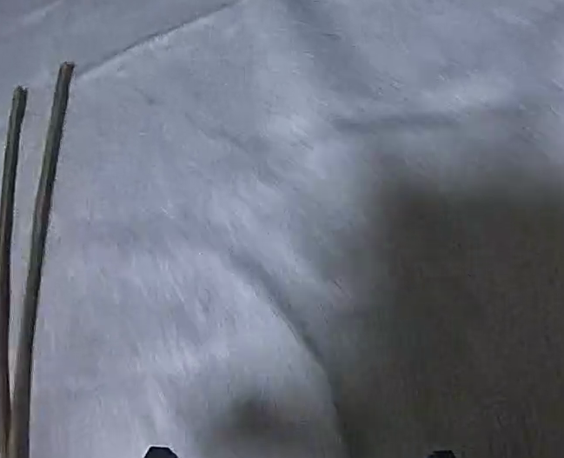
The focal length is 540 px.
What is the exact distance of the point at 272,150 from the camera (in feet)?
0.653

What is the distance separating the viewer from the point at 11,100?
0.312 meters

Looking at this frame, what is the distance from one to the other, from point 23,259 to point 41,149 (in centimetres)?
6.7

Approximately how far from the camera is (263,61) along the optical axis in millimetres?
225

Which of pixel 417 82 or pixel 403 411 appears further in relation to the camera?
pixel 417 82

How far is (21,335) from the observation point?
212 millimetres

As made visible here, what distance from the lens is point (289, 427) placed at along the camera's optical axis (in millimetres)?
149

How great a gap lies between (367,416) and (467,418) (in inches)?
1.12

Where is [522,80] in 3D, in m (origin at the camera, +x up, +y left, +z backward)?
(0.056, -0.084, -0.172)

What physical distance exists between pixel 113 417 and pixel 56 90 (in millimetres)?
201

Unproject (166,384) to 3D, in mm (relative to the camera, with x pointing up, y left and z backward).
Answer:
(-52, 40, -172)

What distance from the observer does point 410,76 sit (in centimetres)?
19.1

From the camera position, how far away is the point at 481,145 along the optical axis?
16.7 centimetres

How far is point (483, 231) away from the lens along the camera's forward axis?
0.503 ft

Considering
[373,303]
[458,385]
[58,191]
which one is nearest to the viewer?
[458,385]

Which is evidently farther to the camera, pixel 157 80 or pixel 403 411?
pixel 157 80

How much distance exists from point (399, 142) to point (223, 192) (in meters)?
0.067

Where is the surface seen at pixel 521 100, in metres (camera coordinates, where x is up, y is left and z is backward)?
(0.047, -0.082, -0.168)

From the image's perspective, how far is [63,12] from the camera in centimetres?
34.1

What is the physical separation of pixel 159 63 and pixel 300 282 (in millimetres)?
149

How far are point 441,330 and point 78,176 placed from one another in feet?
0.590

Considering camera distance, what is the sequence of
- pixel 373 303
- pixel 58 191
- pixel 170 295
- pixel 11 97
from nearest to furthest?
pixel 373 303 → pixel 170 295 → pixel 58 191 → pixel 11 97
